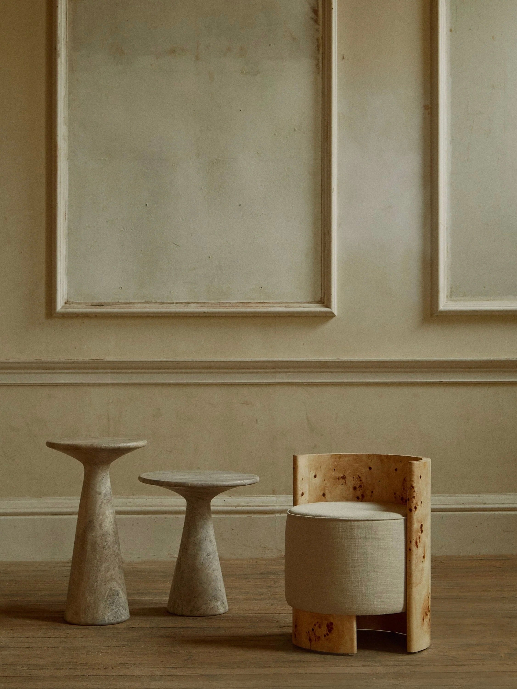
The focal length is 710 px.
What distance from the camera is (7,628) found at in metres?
2.24

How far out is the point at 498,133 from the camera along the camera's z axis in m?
3.39

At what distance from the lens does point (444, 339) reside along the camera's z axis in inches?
132

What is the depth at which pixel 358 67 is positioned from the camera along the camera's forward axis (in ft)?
11.1

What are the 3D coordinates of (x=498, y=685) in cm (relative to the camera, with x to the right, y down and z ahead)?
(61, 86, 180)

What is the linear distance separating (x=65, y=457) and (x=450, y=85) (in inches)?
98.8

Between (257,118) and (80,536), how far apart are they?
2.05 metres

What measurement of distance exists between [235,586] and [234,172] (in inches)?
72.5

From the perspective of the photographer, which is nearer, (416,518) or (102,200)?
(416,518)

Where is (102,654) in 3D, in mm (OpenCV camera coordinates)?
(-443, 881, 2021)

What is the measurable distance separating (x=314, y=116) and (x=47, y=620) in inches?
95.5

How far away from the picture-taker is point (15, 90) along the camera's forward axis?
3316mm

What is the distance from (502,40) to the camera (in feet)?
11.1

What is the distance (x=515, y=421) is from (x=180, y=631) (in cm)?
191

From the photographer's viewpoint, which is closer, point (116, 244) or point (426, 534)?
point (426, 534)

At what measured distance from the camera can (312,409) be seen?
131 inches

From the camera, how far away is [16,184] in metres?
3.31

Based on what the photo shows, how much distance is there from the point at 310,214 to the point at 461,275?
772mm

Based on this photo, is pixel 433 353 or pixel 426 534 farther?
pixel 433 353

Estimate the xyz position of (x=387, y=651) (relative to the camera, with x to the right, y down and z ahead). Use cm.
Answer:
(37, 89, 205)

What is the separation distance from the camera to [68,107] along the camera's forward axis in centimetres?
331
